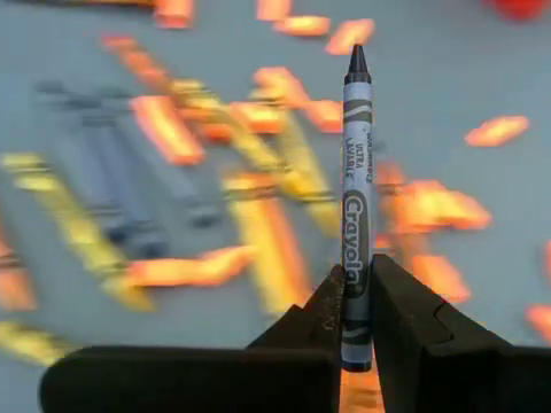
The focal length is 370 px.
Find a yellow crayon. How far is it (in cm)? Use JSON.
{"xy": [105, 263], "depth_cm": 15.2}
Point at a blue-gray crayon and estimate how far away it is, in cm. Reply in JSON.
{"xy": [357, 202], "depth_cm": 10.2}
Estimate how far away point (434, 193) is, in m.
0.194
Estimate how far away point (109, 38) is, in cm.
20.7
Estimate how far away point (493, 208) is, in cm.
20.5
